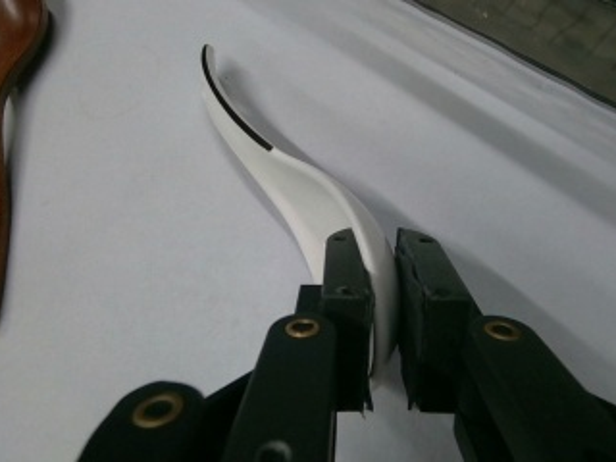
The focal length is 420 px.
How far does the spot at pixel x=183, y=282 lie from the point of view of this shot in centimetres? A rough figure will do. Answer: 14
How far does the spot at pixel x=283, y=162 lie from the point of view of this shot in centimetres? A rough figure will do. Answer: 12
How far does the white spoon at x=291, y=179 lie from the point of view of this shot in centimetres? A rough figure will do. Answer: 12
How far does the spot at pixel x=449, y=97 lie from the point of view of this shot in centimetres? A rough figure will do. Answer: 13
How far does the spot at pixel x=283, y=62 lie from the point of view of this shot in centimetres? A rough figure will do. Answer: 16
